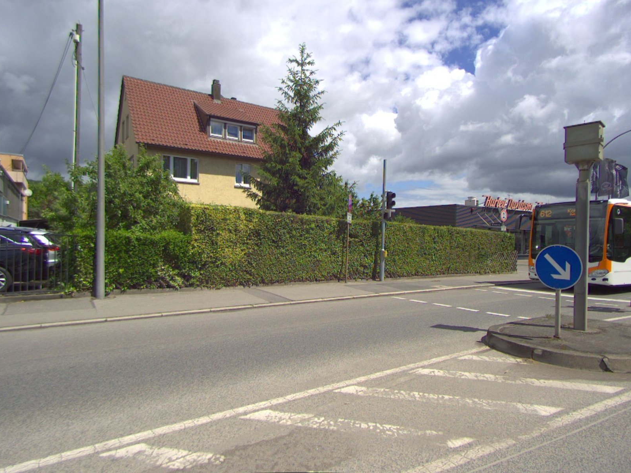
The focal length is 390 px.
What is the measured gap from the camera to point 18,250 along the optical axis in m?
8.60

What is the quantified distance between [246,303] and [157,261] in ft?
8.94

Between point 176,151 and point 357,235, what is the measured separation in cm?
1388

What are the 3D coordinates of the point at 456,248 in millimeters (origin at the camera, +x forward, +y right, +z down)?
(17225, 6162, 507)

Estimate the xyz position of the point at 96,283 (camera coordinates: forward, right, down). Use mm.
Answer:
(8689, -5009, 1022)

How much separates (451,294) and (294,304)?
489cm

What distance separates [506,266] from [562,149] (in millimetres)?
15389

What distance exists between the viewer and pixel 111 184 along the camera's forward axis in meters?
9.22

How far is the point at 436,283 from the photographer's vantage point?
524 inches

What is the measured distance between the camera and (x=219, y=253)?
34.6ft

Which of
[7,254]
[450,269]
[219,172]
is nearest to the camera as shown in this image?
[7,254]

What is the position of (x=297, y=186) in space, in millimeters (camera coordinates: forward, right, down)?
(15565, -712, -1938)

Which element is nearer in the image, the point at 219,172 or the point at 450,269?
the point at 450,269

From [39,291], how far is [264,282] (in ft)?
18.3

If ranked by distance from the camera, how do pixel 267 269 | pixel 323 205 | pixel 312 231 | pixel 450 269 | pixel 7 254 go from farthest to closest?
pixel 450 269
pixel 323 205
pixel 312 231
pixel 267 269
pixel 7 254

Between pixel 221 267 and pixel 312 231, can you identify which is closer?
pixel 221 267

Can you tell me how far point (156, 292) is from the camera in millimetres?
9392

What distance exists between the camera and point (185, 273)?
10174 millimetres

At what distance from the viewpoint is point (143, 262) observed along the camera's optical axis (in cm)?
943

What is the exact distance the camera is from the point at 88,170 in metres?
9.94

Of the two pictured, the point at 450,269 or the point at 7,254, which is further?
the point at 450,269

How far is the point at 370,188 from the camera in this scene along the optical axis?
26.9 metres

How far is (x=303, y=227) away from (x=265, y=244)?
1.50 m
